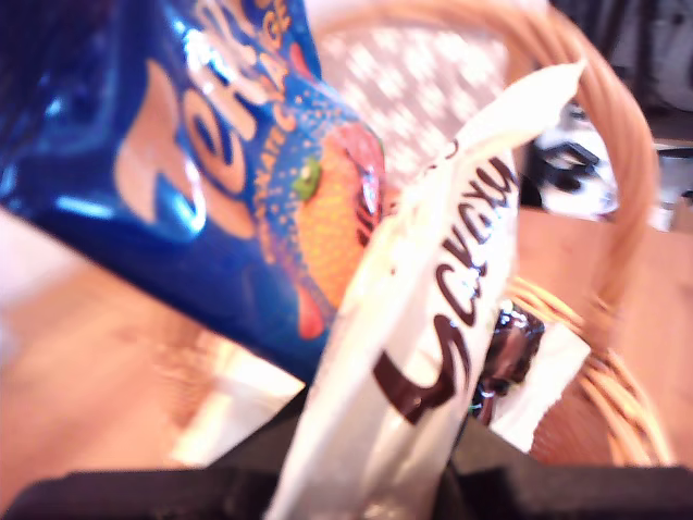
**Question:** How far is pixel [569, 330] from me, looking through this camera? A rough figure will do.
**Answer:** 0.19 m.

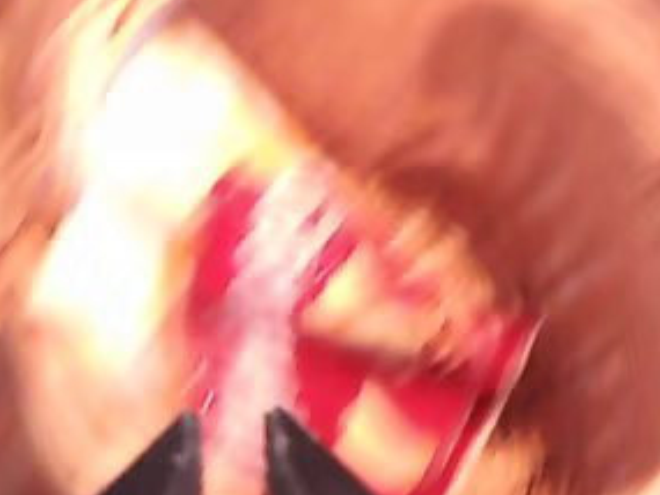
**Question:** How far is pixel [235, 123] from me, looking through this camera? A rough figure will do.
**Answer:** 0.31 m.

